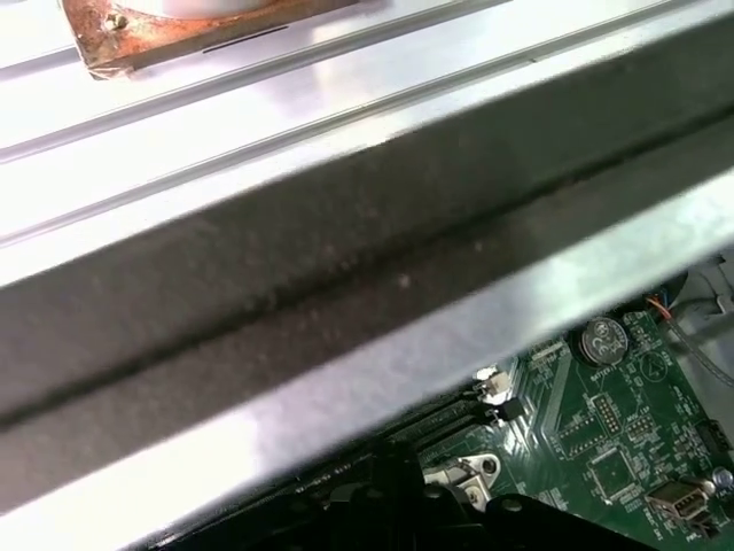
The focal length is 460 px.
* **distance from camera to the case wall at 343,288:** 1.3 inches
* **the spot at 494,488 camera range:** 6.8 inches
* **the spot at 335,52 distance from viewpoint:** 9.2 inches
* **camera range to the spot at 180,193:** 8.2 inches
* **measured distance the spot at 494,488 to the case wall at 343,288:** 6.7 inches
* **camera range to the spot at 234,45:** 8.9 inches
